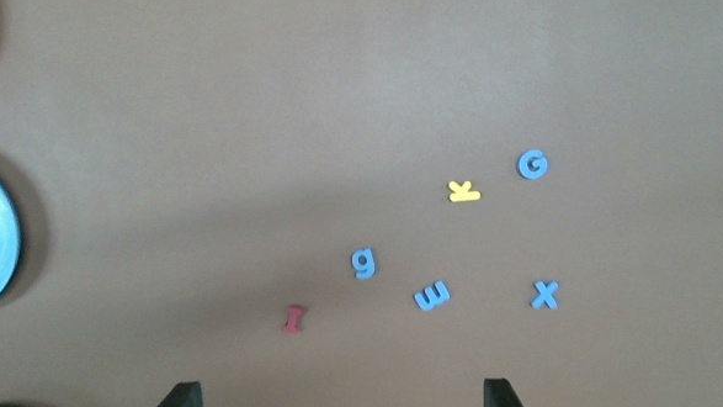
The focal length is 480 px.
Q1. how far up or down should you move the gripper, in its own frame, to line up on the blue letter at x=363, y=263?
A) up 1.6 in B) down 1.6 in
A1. B

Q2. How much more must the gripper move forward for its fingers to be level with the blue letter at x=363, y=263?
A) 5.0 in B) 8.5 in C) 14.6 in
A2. C

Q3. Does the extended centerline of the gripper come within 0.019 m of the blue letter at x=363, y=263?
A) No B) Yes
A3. A

